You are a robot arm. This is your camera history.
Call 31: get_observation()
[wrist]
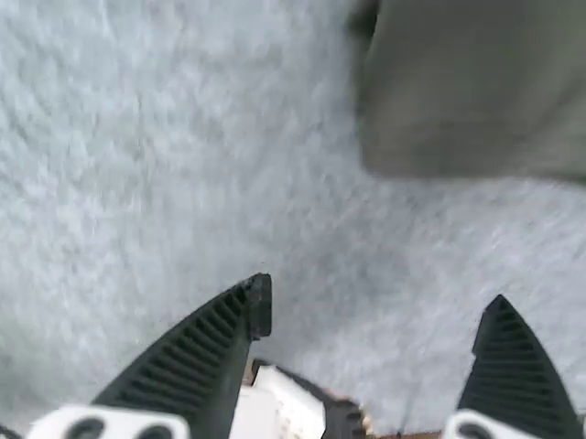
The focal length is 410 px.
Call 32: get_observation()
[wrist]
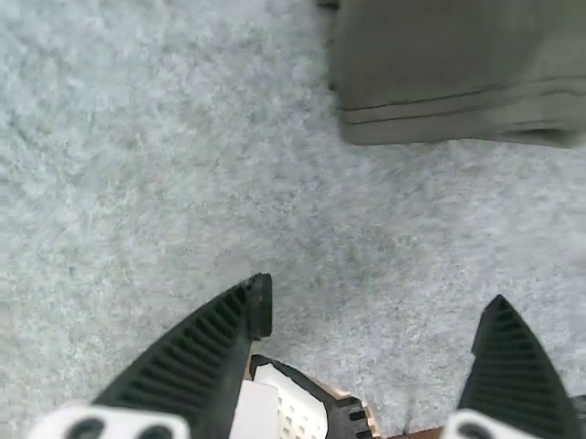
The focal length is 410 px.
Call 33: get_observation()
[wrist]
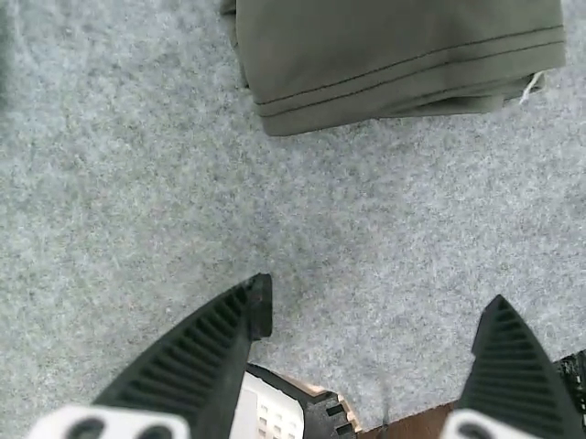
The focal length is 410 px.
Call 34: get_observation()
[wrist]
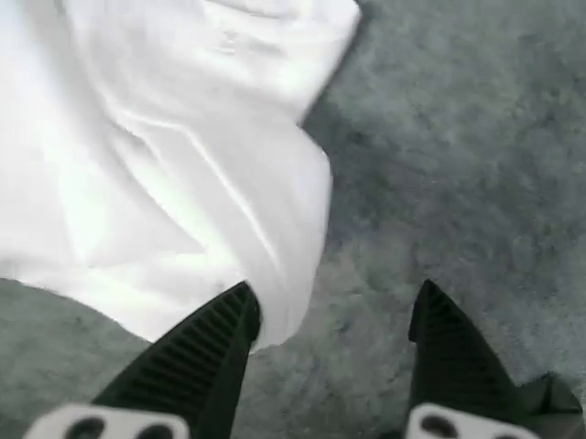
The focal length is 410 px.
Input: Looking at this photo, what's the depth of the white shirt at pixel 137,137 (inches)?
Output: roughly 6.7 inches
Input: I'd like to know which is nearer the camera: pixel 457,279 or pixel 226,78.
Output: pixel 226,78
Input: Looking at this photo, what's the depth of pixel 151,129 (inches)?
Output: roughly 6.6 inches
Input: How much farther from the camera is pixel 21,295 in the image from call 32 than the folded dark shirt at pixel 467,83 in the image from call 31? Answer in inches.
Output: 3.5 inches
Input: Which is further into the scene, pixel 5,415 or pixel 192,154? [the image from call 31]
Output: pixel 5,415
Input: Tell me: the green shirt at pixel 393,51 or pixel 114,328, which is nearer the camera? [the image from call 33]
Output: the green shirt at pixel 393,51
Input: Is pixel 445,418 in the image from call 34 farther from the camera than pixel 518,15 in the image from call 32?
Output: nope
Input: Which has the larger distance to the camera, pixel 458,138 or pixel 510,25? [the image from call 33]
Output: pixel 458,138
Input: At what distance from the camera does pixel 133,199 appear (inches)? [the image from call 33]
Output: roughly 9.2 inches
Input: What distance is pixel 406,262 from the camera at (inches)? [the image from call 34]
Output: roughly 8.5 inches
